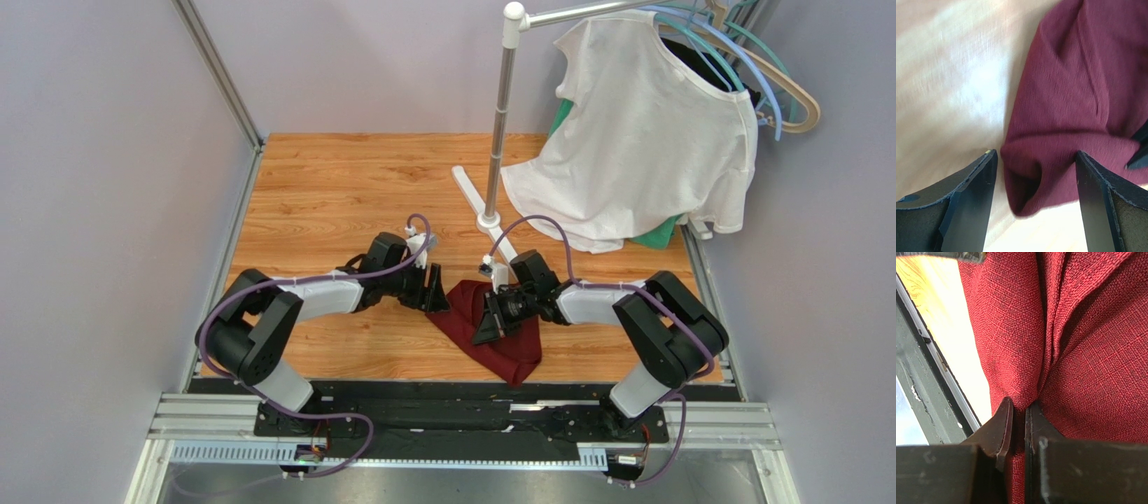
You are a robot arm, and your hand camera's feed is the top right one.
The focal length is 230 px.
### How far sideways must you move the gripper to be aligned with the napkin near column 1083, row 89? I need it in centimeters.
3.6 cm right, more or less.

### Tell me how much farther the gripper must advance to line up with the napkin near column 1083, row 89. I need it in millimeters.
Approx. 54 mm.

